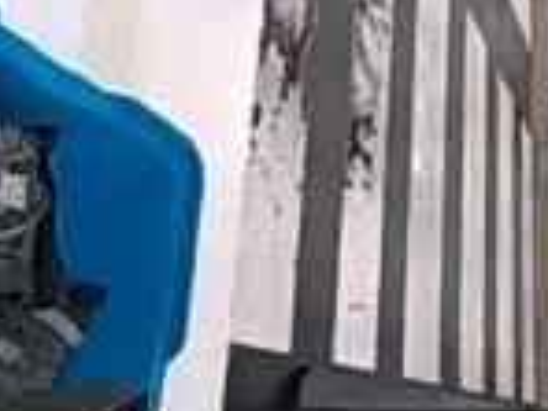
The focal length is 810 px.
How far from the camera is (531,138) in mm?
6648

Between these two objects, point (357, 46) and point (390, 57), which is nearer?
point (357, 46)

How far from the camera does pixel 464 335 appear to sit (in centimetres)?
429.1

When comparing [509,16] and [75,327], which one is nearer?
[75,327]

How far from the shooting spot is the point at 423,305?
3662 millimetres

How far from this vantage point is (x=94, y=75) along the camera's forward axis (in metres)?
0.527

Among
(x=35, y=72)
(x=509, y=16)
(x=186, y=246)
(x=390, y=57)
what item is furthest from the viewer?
(x=509, y=16)

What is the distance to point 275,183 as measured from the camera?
240.5cm

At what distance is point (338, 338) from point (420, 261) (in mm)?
967

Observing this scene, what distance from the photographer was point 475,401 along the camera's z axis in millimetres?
4479

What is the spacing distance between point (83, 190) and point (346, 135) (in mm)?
2477

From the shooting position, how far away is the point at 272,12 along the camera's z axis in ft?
7.969

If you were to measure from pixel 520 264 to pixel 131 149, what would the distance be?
576.8 cm

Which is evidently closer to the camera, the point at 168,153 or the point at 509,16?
the point at 168,153

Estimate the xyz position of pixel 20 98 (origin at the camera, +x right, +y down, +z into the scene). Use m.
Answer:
(-0.112, -0.050, 0.393)

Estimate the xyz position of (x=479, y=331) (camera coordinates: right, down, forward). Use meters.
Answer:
(1.199, 0.738, 4.596)

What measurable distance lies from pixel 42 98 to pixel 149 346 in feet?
0.475

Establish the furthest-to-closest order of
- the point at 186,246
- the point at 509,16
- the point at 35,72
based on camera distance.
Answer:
the point at 509,16
the point at 186,246
the point at 35,72

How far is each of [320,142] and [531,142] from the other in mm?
4426

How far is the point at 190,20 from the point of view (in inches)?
24.69

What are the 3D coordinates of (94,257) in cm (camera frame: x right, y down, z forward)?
(-9.5, 2.8, 47.3)

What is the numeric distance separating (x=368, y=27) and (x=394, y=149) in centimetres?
53.3

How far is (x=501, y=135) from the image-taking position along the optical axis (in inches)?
215.71
